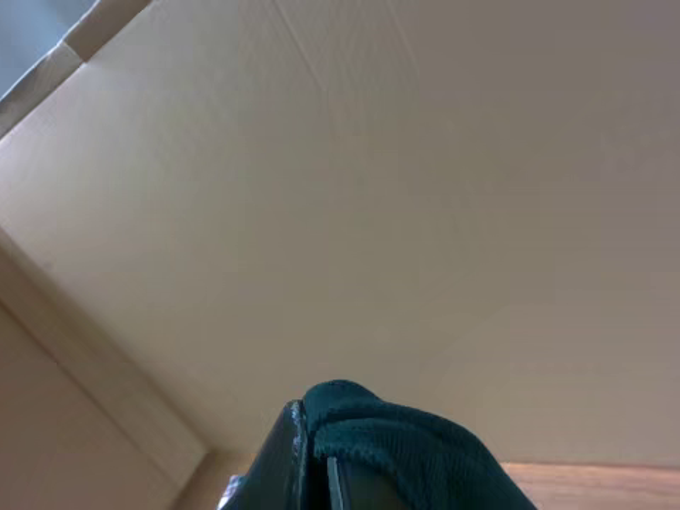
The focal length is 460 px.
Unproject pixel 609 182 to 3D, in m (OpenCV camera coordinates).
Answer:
(0.237, -0.064, 0.409)

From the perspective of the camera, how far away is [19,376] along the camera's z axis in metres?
0.842

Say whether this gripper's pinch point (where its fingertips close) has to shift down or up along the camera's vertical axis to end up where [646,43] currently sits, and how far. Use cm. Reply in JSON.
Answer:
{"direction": "up", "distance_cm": 19.1}

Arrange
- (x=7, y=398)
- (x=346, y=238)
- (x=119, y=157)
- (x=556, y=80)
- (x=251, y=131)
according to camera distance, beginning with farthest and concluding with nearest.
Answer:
(x=7, y=398) > (x=119, y=157) > (x=346, y=238) > (x=251, y=131) > (x=556, y=80)

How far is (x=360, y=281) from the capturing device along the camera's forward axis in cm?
59.1

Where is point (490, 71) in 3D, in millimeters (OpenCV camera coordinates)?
(128, -156, 392)

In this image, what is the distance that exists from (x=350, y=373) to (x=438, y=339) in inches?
6.90

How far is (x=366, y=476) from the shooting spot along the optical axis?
62 millimetres

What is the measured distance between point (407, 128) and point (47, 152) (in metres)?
0.549

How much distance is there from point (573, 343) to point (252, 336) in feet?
1.537

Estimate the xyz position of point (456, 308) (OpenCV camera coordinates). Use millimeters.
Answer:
(141, 64, 559)

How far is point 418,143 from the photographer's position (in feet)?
1.487

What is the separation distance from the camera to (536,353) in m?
0.555

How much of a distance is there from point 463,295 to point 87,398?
799mm

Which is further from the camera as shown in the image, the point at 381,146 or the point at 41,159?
the point at 41,159

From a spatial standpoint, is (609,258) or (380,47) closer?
(380,47)

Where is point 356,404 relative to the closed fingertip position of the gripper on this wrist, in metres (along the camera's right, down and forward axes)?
(0.007, -0.006, -0.005)

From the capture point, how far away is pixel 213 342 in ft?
2.653

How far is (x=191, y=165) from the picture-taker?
22.75 inches

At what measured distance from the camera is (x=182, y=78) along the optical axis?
19.96 inches

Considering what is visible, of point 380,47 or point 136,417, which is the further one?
point 136,417

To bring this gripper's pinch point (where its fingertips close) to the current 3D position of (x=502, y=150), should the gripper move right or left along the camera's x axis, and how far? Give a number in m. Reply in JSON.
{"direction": "right", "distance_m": 0.153}

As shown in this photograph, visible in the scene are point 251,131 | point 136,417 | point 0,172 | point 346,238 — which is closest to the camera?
point 251,131

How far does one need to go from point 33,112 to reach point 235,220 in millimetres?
333

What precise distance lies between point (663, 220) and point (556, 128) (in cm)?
12.8

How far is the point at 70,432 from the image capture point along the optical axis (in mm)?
884

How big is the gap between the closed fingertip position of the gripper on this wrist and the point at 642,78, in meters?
0.391
